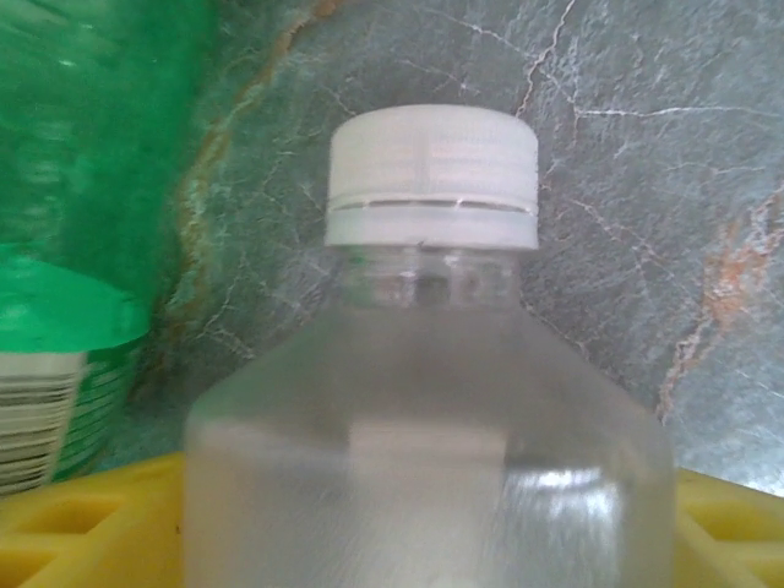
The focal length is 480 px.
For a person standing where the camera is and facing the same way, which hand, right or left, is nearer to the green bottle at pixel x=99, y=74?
Left.
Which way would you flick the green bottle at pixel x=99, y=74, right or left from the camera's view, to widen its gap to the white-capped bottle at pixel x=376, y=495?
Left.
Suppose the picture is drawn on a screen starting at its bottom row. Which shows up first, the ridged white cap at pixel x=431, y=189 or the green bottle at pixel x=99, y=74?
The ridged white cap.
